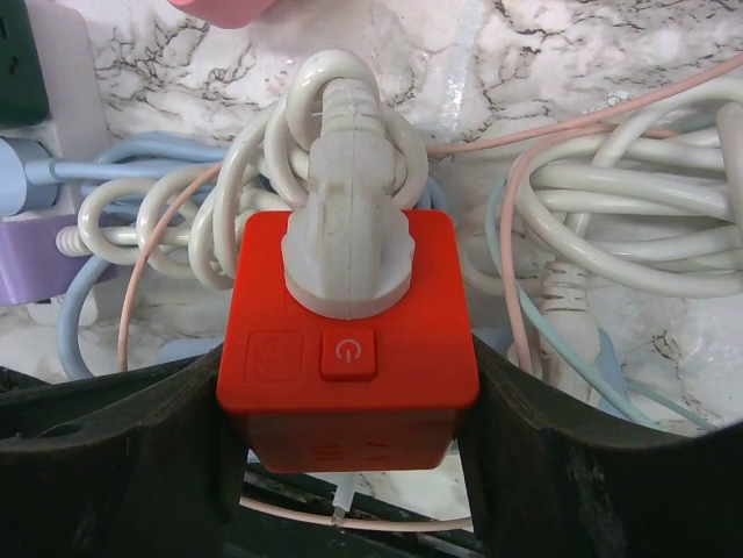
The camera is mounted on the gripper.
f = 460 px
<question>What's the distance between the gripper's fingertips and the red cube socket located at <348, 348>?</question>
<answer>0.049 metres</answer>
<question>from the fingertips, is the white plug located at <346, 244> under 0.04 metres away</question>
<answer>Nope</answer>
